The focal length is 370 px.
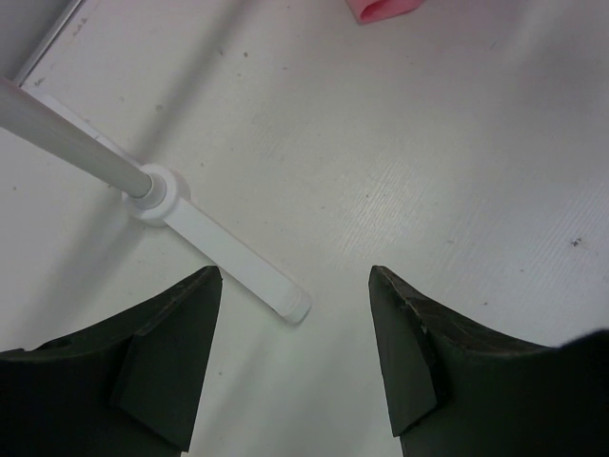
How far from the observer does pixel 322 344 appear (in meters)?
0.338

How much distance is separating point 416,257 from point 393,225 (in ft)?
0.119

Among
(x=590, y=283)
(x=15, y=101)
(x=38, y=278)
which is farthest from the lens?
(x=38, y=278)

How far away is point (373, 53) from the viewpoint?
1.240 feet

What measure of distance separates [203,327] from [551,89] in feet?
1.278

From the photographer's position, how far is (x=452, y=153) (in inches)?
13.88

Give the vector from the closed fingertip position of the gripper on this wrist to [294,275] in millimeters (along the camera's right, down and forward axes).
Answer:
(-6, 23, 201)

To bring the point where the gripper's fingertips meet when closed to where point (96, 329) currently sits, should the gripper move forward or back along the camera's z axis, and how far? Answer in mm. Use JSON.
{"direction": "back", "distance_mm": 63}

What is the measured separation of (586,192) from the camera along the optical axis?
1.094ft

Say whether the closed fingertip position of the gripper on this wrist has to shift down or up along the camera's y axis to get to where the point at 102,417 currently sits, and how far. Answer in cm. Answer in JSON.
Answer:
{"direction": "down", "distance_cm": 1.7}

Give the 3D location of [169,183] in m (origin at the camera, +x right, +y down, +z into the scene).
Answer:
(-0.130, -0.048, 0.352)

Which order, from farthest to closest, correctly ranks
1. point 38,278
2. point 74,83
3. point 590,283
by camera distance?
point 74,83 > point 38,278 > point 590,283

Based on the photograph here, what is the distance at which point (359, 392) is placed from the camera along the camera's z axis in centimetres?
32.7

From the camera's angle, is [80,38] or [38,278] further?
[80,38]

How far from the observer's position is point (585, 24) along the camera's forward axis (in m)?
0.358

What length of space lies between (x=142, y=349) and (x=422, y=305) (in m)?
0.070

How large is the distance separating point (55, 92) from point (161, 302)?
426 mm

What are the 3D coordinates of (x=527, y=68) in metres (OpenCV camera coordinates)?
(0.215, -0.161, 0.357)

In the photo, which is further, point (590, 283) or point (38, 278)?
point (38, 278)

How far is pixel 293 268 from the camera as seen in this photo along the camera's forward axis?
352 mm

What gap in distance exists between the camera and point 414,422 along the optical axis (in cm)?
8.8

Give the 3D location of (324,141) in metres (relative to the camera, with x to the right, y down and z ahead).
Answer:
(0.018, -0.091, 0.369)

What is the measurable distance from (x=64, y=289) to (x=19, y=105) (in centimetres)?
23.6

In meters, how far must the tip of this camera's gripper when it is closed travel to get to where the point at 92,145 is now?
0.194

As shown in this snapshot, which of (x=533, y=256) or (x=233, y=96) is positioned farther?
(x=233, y=96)

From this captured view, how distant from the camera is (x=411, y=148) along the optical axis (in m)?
0.358
